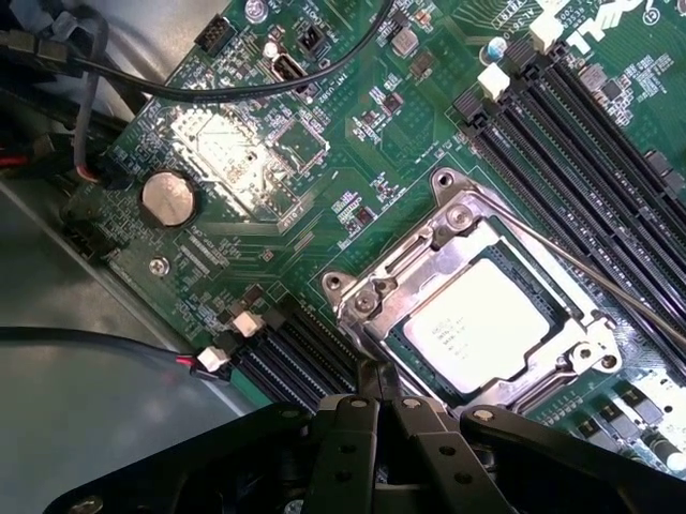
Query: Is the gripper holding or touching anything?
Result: It doesn't clearly hold anything, though its fingertips are by the lower edge of the processor socket and may be touching it.
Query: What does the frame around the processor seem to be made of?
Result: Shiny silver metal
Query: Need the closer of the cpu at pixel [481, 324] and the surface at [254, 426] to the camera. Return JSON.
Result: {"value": "surface at [254, 426]"}
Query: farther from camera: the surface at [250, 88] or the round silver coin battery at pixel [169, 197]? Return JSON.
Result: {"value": "round silver coin battery at pixel [169, 197]"}
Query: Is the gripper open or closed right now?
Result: The gripper looks closed, with its black fingers brought together.
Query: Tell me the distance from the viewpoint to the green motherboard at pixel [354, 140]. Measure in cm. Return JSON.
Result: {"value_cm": 15.2}
